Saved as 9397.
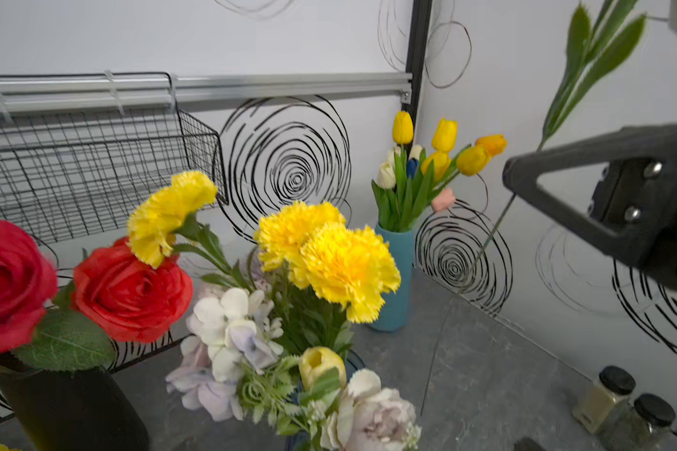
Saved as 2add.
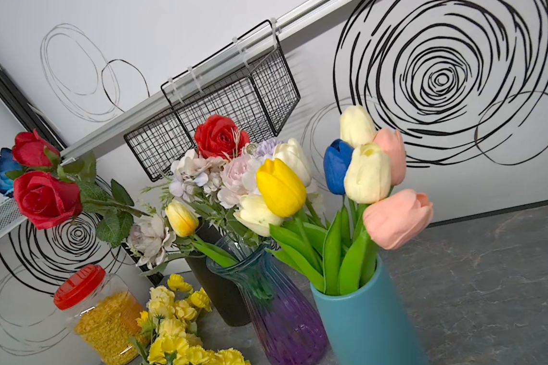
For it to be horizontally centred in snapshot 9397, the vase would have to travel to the right.
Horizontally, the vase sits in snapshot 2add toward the right.
